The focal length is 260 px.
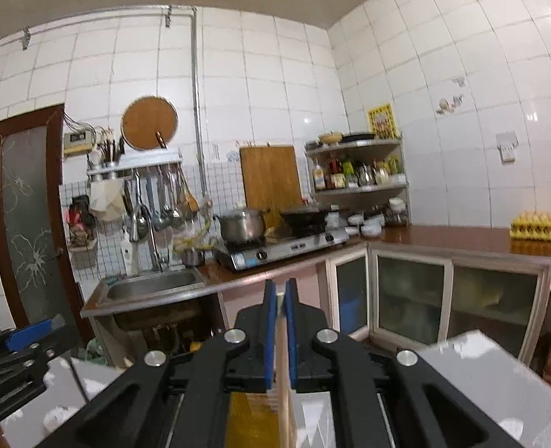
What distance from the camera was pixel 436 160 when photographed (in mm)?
1483

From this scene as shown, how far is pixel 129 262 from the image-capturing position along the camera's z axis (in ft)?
4.266

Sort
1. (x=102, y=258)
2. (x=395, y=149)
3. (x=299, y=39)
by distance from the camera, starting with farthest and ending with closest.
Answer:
(x=299, y=39), (x=395, y=149), (x=102, y=258)

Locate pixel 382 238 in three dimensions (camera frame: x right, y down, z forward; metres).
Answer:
(0.641, 0.089, 1.463)

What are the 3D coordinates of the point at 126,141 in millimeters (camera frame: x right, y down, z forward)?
(-902, -493, 1312)

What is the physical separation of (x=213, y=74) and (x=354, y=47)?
50.45 inches

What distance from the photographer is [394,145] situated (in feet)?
5.707

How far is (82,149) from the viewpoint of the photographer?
45.85 inches

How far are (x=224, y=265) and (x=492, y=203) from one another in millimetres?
1632

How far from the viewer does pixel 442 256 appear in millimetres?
1022

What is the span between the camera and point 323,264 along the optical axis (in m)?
1.337

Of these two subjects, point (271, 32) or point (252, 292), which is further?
point (271, 32)

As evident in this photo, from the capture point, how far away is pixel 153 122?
138.2 cm

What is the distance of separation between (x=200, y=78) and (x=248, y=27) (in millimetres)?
696

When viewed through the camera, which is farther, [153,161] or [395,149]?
[395,149]

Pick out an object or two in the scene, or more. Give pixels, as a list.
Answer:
- light chopstick (285,425)

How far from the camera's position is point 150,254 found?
55.98 inches

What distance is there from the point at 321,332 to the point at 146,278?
136.8 centimetres
